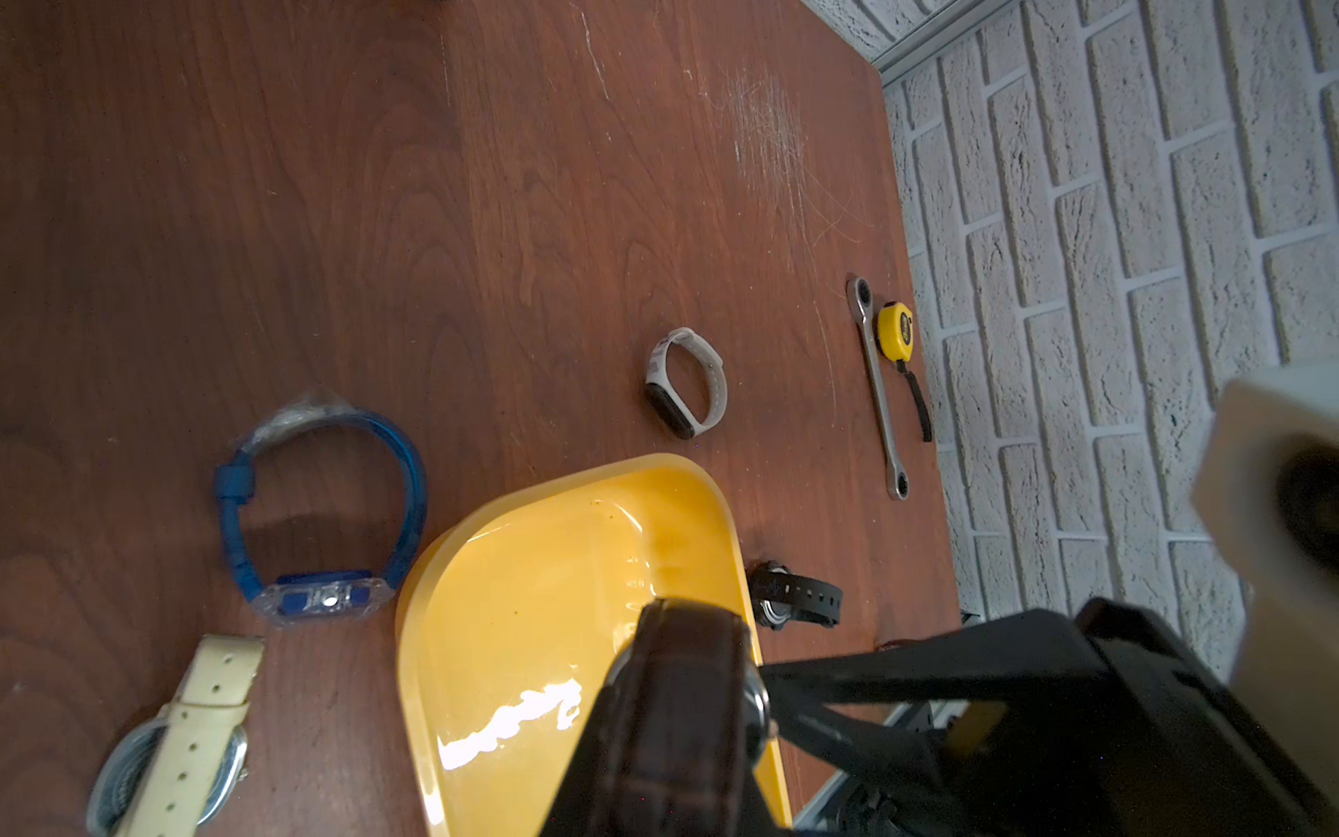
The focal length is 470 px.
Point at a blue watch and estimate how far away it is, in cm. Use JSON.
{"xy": [300, 597], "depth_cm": 15.6}
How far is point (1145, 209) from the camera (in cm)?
49.8
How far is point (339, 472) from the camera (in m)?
0.193
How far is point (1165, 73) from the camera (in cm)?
47.6
